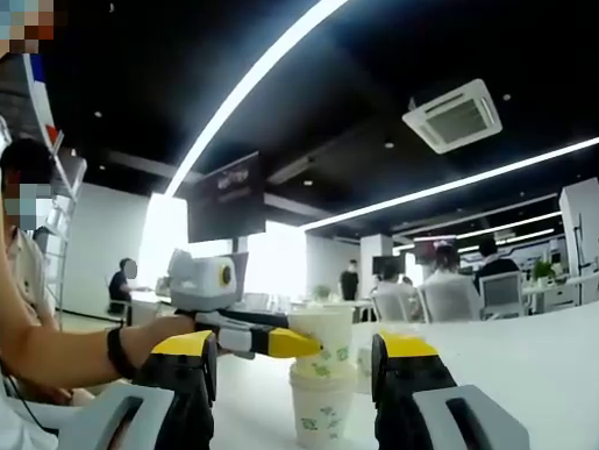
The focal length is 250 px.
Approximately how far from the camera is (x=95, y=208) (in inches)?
150.82

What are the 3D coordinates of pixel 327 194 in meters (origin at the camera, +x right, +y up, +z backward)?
(0.579, 0.626, -5.049)

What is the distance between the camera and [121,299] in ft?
8.543

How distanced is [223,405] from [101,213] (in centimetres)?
541.2

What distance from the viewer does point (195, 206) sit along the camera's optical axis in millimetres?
1331

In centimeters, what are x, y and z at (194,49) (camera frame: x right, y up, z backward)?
(-101.5, 174.2, -181.2)

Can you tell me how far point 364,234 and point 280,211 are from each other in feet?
8.022

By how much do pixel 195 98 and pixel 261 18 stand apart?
1336 mm

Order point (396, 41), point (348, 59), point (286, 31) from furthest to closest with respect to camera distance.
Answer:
point (348, 59), point (396, 41), point (286, 31)

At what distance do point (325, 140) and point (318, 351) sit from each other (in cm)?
344.0

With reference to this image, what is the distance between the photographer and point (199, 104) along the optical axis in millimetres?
2595

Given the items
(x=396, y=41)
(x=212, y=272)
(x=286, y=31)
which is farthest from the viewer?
(x=396, y=41)

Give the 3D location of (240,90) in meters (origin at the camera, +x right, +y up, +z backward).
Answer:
(-0.551, 1.281, -2.036)

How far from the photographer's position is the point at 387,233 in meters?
6.462

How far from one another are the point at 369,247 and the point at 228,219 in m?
5.930

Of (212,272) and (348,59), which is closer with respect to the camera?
(212,272)

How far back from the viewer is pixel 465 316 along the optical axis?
1.260 meters

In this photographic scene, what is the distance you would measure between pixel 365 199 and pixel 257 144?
2.665 metres

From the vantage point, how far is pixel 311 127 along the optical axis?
10.216ft

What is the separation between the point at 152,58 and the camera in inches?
70.78

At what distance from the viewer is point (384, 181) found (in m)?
4.354

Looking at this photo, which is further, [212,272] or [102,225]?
[102,225]

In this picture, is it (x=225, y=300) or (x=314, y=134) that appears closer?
(x=225, y=300)
